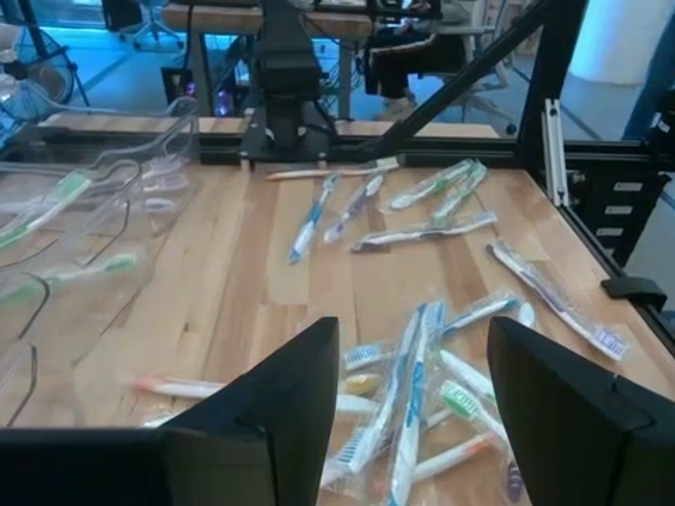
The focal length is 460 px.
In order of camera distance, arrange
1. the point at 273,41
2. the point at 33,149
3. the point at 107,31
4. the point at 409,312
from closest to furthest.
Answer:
the point at 409,312
the point at 273,41
the point at 33,149
the point at 107,31

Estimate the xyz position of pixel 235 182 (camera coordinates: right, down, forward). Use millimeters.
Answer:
(-136, -95, 629)

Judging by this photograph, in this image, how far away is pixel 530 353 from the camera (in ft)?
0.266

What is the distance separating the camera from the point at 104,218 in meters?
0.374

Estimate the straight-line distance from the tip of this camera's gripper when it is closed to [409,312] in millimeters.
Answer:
316

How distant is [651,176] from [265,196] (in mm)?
593

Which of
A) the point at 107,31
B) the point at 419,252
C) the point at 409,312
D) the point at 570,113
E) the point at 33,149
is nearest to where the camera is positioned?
the point at 409,312

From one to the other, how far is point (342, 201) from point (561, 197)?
0.972 feet

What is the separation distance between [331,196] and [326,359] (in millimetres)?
521

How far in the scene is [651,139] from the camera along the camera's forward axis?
0.688 meters

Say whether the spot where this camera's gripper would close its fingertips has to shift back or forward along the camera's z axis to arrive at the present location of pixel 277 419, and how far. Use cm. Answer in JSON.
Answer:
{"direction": "back", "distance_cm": 4.8}

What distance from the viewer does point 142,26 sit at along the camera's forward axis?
428.2 cm

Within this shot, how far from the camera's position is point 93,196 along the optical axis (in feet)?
1.483

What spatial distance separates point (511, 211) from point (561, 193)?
0.290ft

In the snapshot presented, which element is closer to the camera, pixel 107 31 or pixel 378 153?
pixel 378 153

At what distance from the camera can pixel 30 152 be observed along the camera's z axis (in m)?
0.656

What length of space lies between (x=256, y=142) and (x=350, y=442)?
0.497 metres

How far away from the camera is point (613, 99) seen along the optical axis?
138.55 inches

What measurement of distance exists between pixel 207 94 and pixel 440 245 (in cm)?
166.7

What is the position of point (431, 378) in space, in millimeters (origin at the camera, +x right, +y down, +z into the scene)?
(70, 94, 334)

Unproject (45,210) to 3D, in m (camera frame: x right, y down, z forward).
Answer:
(-0.263, -0.039, 0.436)

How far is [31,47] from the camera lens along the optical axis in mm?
3189

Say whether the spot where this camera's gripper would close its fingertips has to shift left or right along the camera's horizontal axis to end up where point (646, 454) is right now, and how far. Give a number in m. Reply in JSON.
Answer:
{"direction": "right", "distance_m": 0.017}

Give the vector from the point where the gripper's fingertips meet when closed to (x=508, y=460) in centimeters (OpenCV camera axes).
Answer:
(9.2, 11.7, 18.0)

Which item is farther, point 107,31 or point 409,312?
point 107,31

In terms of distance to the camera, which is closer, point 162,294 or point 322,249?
point 162,294

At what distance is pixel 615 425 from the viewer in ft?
0.187
